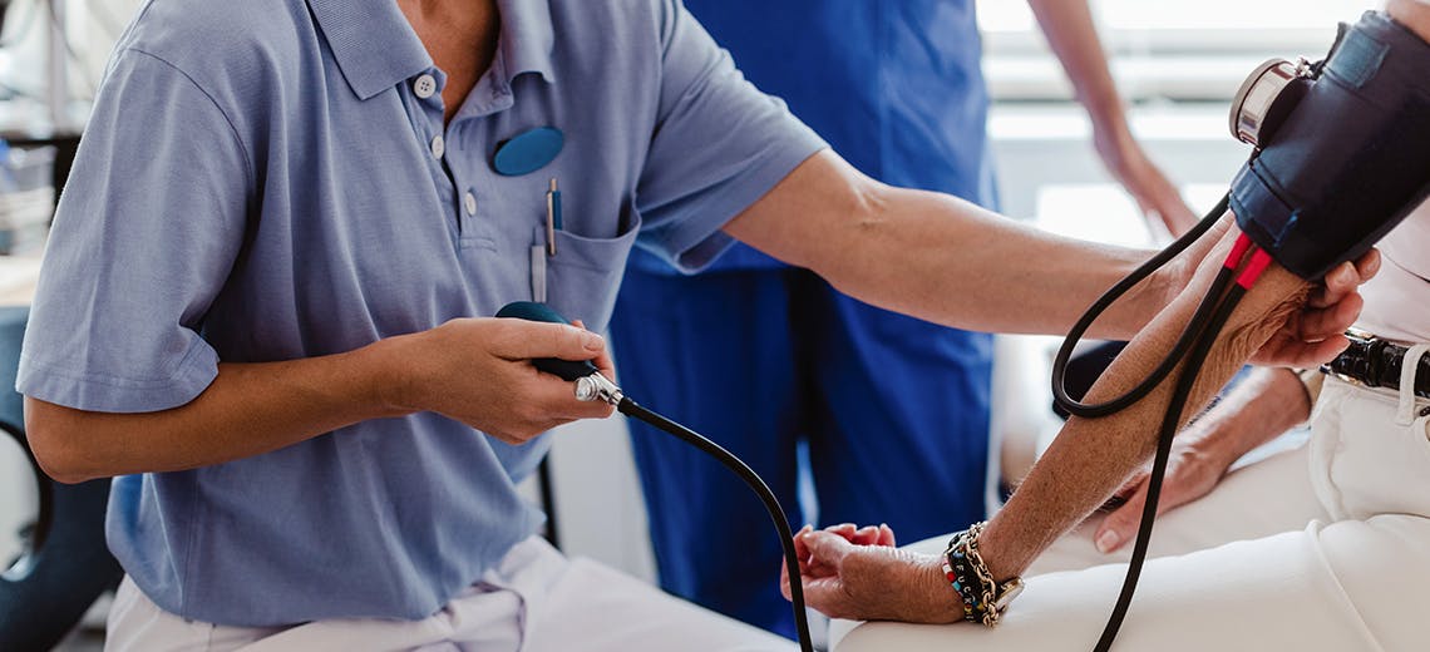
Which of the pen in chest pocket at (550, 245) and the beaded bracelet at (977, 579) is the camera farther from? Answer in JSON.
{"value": "pen in chest pocket"}
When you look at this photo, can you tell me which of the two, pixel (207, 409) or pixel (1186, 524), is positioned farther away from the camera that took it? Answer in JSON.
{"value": "pixel (1186, 524)"}
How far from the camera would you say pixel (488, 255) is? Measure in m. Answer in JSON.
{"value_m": 1.33}
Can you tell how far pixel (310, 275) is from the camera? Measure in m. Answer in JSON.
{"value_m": 1.26}
